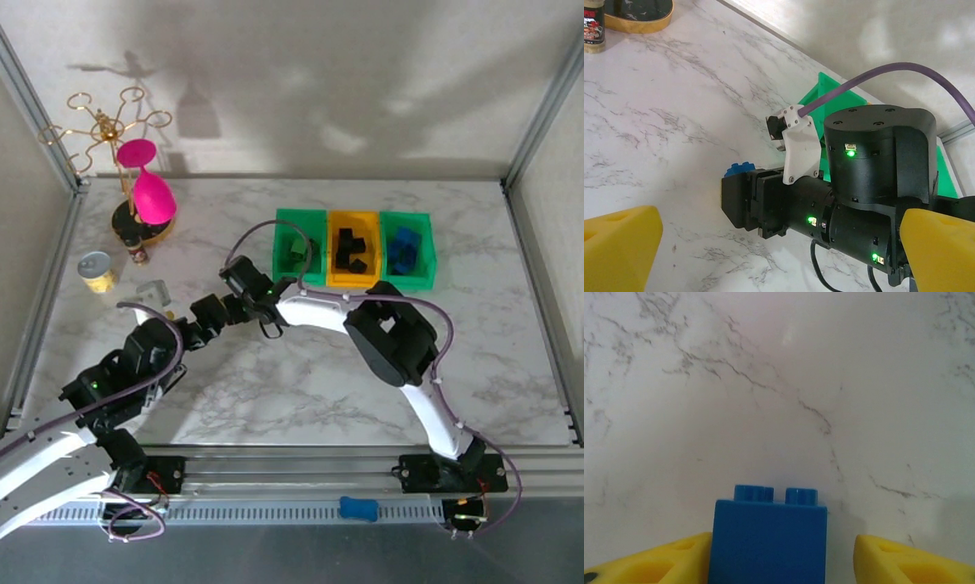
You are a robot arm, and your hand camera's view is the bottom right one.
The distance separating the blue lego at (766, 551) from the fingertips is 2.2 cm.
